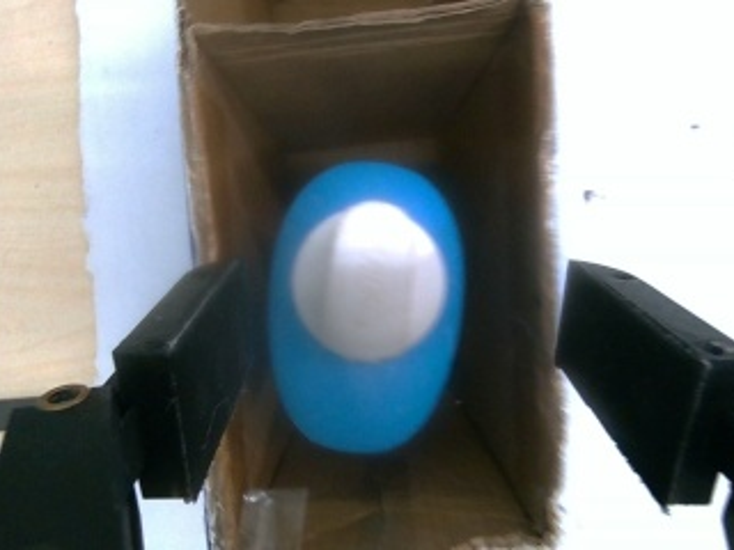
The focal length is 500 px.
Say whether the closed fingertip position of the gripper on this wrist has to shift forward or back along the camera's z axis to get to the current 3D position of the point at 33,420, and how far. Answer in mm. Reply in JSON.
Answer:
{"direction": "back", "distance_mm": 52}

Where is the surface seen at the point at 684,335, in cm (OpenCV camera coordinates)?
(4.7, 0.9, 7.4)

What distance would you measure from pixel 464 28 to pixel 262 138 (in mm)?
111

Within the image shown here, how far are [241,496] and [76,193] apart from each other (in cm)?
25.3

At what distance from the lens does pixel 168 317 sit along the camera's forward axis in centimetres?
7.6

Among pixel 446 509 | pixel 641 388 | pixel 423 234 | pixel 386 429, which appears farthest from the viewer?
pixel 446 509

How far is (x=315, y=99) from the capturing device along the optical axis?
192mm

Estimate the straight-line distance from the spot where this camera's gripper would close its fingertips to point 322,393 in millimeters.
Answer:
29

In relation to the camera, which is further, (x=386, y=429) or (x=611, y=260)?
(x=611, y=260)

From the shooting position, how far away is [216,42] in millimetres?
136

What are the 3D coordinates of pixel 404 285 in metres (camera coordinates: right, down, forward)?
(0.008, 0.002, 0.100)

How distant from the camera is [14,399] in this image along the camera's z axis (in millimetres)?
320

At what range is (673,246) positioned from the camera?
0.981 ft

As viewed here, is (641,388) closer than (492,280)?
Yes

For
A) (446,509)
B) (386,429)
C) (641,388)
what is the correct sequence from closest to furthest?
(641,388)
(386,429)
(446,509)

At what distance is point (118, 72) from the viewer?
30.4 centimetres

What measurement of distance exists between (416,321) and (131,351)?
0.183ft

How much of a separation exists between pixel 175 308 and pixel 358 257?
0.035m

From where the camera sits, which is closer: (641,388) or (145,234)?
(641,388)

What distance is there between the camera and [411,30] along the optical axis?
14.0 centimetres

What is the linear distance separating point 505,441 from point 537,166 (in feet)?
0.287

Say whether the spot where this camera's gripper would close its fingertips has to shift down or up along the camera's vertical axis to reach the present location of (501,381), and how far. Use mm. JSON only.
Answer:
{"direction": "down", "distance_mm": 28}

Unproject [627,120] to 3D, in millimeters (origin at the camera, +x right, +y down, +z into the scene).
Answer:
(155, -92, 299)

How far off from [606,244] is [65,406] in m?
0.299

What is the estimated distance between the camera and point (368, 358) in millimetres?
105

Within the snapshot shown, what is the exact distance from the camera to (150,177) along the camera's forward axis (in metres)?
0.303

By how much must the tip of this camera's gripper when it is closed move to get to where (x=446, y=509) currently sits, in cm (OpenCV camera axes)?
(1.7, 6.4, 3.9)
